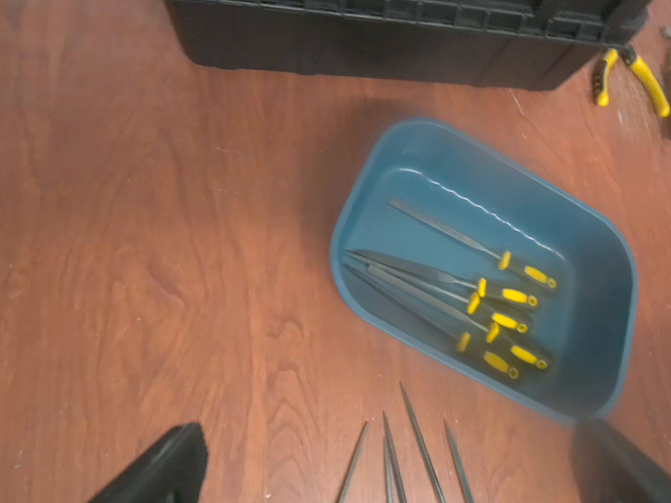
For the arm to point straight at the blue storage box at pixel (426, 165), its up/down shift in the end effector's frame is 5.0 cm down.
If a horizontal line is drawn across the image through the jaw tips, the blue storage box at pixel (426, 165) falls above it.
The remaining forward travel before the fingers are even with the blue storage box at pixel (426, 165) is 28.7 cm.
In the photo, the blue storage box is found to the right of the gripper.
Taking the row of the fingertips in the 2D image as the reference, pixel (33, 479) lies below it.
